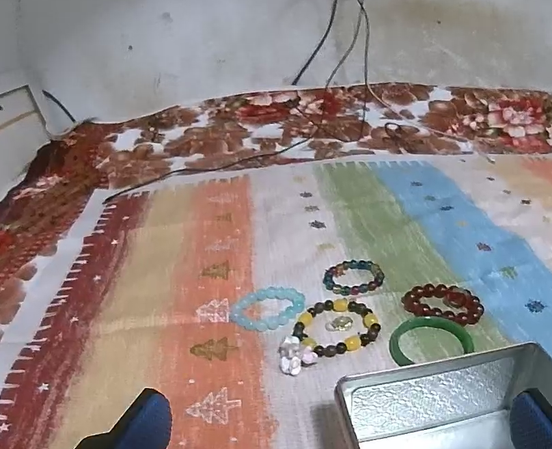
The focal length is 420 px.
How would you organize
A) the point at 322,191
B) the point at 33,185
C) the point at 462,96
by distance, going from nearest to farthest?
the point at 322,191 < the point at 33,185 < the point at 462,96

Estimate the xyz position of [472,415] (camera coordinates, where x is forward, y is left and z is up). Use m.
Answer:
(0.254, -0.139, -0.135)

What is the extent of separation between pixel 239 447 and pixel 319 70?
1.073 meters

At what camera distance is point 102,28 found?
3.542 feet

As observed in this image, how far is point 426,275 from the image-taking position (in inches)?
17.32

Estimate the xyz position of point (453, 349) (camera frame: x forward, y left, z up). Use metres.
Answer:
(0.332, -0.154, -0.108)

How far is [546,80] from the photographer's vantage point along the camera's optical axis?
3.595ft

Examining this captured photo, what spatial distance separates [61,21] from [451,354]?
132.6 centimetres

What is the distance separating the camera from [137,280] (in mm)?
491

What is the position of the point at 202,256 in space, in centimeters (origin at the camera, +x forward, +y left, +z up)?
(52.4, 9.3, -3.9)

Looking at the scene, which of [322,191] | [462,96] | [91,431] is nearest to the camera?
[91,431]

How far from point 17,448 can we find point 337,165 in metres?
0.676

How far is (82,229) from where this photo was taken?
2.119 feet

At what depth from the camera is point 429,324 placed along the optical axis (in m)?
0.364

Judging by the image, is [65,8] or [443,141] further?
[65,8]

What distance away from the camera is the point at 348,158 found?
2.664 feet

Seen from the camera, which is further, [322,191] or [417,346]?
[322,191]

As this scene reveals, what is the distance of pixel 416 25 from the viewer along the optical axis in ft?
3.503

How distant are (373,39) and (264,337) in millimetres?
997

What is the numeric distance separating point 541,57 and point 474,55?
0.244 metres

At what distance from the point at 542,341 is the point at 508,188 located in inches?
15.81

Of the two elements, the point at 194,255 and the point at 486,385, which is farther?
the point at 194,255

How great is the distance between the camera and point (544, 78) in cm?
109.2
